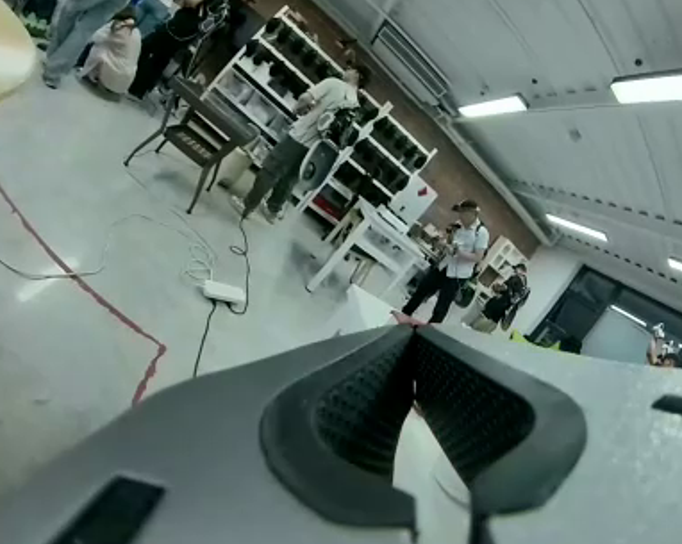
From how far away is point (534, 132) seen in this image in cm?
245.8

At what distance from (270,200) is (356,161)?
4.998 ft

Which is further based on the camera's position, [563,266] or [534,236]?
[534,236]

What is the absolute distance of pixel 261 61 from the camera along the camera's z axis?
278.9 cm

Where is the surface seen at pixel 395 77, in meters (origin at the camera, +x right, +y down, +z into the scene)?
(0.721, -2.930, 3.323)

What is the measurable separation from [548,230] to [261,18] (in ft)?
20.075

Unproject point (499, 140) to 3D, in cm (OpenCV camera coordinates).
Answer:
(238.6, -195.1, 328.1)

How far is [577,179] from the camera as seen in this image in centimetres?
253.5

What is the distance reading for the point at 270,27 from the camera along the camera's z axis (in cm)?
256.4

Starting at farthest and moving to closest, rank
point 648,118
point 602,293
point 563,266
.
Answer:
point 563,266 > point 602,293 > point 648,118

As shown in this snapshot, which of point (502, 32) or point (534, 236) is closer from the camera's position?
point (502, 32)

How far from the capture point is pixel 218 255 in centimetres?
167.9

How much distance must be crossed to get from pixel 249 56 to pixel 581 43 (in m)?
3.665

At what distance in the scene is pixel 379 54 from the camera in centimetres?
309.6

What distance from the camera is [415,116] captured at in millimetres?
3585

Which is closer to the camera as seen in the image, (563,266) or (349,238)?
(349,238)

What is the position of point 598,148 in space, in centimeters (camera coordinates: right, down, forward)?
(264.1, -113.0, 176.8)

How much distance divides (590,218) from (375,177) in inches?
135.78

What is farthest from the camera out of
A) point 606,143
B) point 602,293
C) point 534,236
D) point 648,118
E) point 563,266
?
point 534,236

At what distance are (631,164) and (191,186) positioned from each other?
406.4 centimetres

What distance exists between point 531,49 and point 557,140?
129.7 cm

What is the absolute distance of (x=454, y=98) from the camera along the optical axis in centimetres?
319.7

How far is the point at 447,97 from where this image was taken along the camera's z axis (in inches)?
124.49
